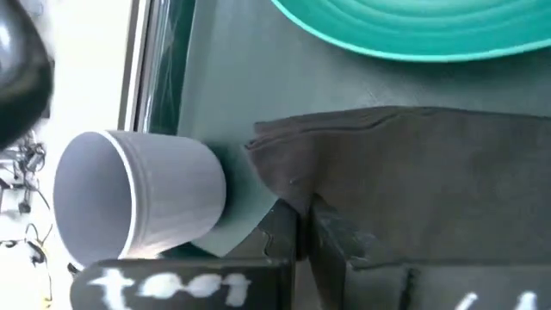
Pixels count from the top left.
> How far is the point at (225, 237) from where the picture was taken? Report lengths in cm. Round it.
24
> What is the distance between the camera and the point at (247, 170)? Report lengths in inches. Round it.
9
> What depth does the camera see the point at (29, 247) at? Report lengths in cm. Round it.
198
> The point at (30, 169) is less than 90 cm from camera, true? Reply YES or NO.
NO
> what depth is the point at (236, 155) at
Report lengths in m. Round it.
0.23
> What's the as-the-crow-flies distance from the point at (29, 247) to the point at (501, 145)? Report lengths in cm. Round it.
272
